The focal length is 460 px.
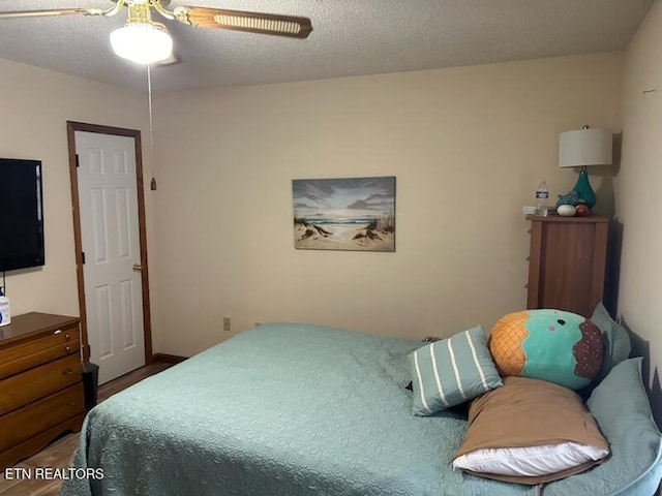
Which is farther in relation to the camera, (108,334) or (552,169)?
(108,334)

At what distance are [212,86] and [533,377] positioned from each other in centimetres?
332

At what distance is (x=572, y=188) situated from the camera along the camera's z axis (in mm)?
3078

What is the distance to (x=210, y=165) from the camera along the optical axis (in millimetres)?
4090

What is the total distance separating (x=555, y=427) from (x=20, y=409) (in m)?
2.86

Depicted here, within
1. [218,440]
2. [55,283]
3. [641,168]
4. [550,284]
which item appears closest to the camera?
[218,440]

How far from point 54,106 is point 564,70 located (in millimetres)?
3575

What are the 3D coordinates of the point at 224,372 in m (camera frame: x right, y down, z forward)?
(-0.55, 0.65, 2.41)

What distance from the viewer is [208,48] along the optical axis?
9.38 feet

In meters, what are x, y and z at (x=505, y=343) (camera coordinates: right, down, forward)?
(0.76, 0.41, 2.01)

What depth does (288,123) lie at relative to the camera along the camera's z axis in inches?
150

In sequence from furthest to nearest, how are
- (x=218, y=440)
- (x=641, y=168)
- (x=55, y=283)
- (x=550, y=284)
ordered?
(x=55, y=283), (x=550, y=284), (x=641, y=168), (x=218, y=440)

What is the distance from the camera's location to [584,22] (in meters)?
2.45

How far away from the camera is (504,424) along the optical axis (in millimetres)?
1592

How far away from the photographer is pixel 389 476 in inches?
61.2

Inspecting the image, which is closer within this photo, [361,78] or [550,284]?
[550,284]

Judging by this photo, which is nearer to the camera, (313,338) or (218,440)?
(218,440)

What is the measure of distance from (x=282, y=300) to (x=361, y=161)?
4.43 ft

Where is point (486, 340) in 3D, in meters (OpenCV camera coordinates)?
(0.73, 0.44, 2.19)

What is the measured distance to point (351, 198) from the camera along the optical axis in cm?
366

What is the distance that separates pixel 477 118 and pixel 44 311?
3.39 meters

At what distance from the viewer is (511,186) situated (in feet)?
10.7

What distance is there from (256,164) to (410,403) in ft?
8.32
